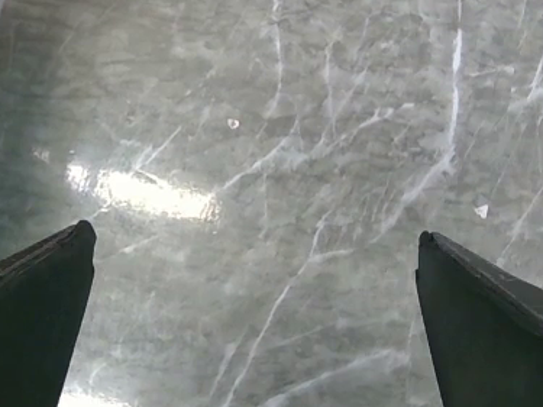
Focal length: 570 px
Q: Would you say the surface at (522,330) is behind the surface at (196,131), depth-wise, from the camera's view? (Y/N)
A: N.
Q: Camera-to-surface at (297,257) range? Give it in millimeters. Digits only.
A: 365
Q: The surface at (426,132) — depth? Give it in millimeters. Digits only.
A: 380
